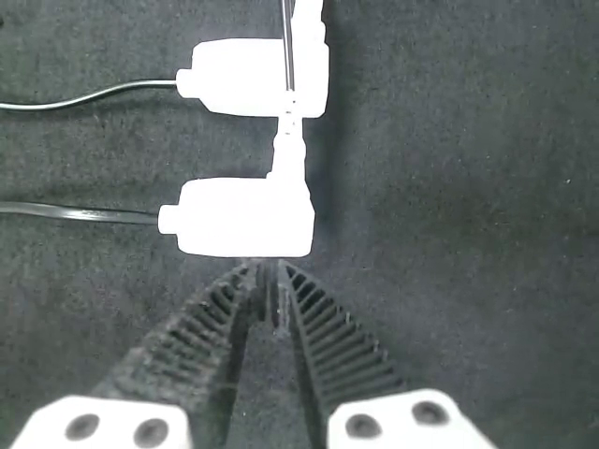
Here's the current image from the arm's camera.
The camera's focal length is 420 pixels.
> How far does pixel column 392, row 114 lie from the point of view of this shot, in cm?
That's 17.7cm.
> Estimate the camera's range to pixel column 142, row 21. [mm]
175mm.
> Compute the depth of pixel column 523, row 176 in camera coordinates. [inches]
7.0in, roughly.
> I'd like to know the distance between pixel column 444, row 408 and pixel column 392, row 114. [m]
Best guess: 0.126m.
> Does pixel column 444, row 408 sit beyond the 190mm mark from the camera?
No
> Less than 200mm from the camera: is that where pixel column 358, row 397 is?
Yes
